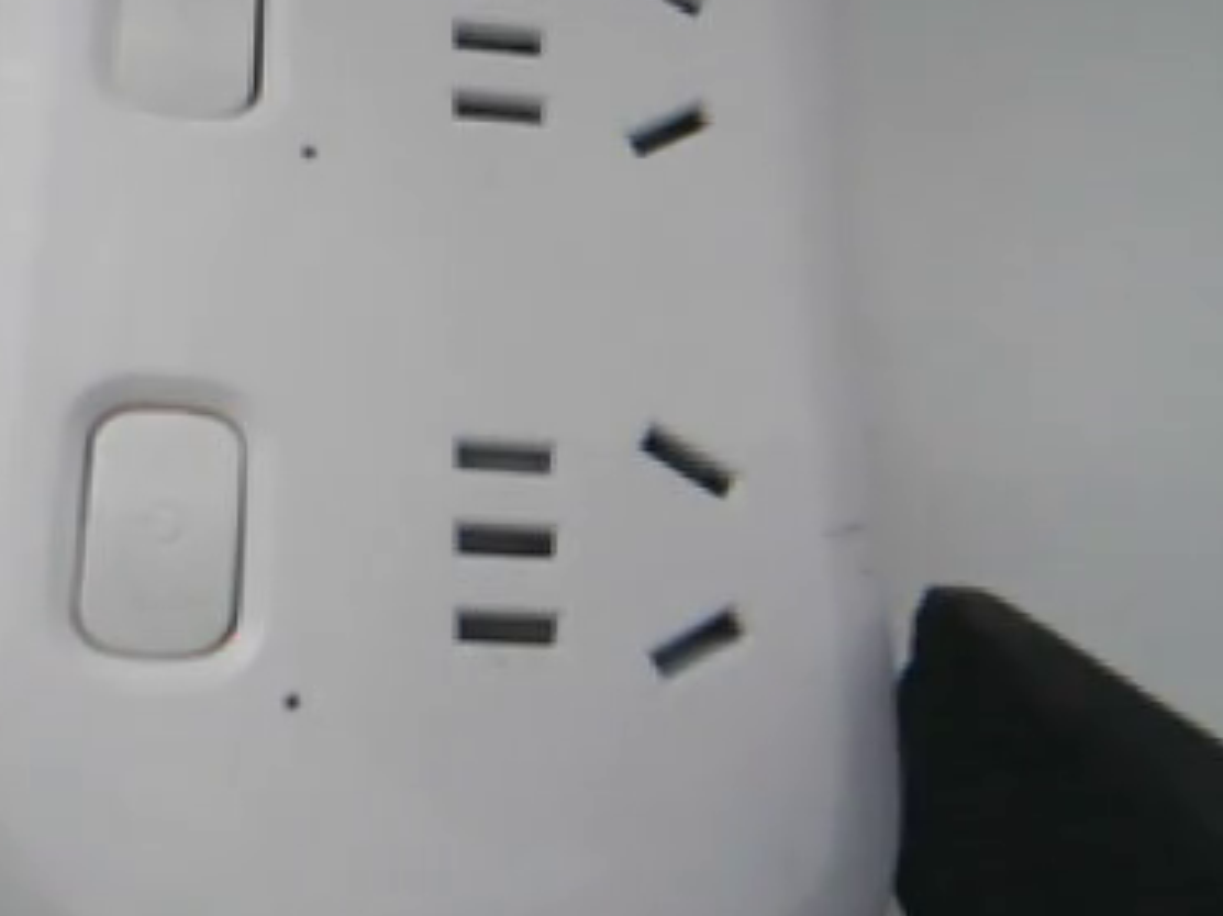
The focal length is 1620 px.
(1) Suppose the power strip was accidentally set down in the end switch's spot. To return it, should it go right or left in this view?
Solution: right
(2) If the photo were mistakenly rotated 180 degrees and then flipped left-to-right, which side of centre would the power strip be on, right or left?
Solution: left
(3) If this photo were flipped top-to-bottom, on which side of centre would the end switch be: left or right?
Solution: left
